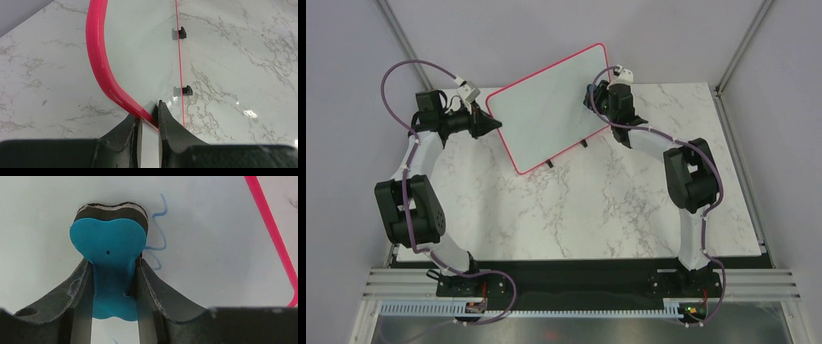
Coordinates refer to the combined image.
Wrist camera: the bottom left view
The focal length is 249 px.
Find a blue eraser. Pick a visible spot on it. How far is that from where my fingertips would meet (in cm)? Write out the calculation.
Where the fingertips would meet: pixel (115, 264), depth ≈ 14.9 cm
Blue eraser: pixel (108, 245), depth ≈ 12.5 cm
Forward = object depth - fingertip depth = 12.5 - 14.9 = -2.4 cm
Right of the fingertips ≈ -0.3 cm
Down from the fingertips ≈ -1.3 cm
Straight-line distance = √(forward² + right² + down²) = √((-2.4)² + (-0.3)² + (-1.3)²) = 2.7 cm
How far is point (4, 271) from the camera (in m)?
0.166
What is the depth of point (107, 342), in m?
0.181
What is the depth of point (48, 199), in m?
0.143
